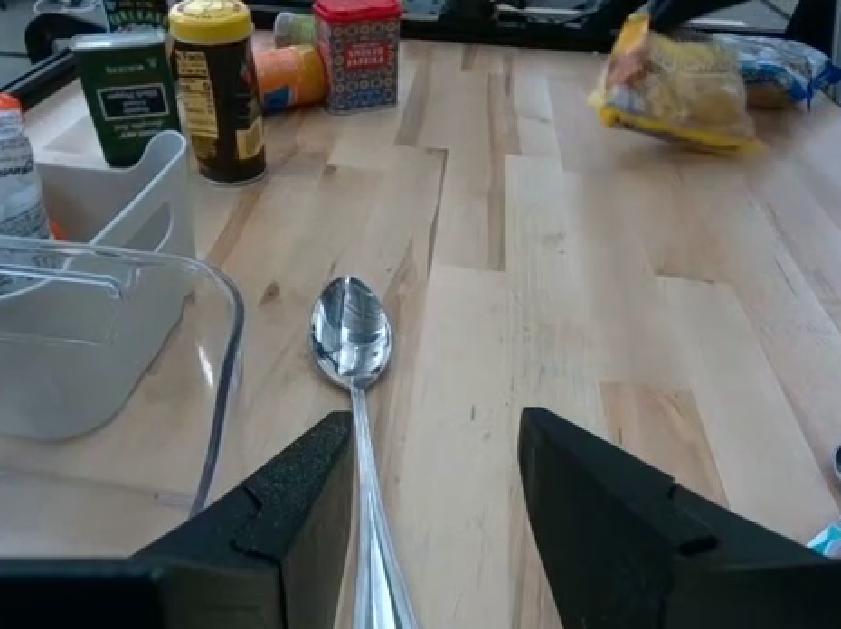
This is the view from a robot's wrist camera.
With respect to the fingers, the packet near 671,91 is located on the right.
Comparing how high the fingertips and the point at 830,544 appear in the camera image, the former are higher.
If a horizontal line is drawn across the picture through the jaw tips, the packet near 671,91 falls above it.
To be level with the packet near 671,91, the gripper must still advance 0.380 metres.
